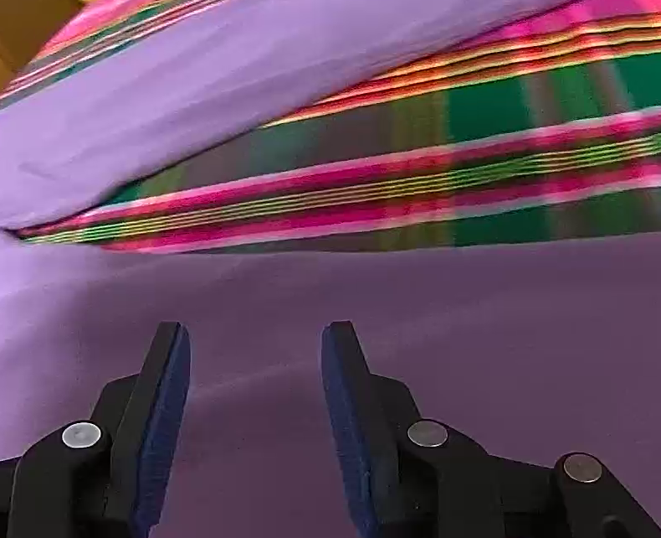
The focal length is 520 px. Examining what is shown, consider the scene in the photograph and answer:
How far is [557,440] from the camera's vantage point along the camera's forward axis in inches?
4.77

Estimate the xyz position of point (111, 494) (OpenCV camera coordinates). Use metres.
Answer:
(-0.031, 0.035, 0.067)

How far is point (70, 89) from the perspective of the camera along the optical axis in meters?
0.395

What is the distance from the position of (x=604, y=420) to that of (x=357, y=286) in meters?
0.087

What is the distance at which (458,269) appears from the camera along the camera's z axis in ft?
0.513

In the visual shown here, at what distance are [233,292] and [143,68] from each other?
25.8 cm

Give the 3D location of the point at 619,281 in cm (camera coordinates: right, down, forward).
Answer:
(8.6, 0.6, 13.6)

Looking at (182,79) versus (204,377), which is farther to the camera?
(182,79)

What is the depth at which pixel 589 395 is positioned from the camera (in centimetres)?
12.4

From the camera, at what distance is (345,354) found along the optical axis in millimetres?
106

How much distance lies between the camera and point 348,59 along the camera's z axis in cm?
25.2

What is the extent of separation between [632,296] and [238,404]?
12.4 cm

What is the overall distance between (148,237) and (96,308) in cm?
5.4

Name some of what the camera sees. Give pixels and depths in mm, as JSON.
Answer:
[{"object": "striped cloth", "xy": [598, 129], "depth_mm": 179}, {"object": "purple garment", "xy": [431, 380], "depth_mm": 143}]

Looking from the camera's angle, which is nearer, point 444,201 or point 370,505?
point 370,505

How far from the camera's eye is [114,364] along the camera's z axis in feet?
0.616

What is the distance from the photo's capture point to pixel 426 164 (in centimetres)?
20.4

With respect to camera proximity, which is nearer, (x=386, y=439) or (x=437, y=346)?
(x=386, y=439)
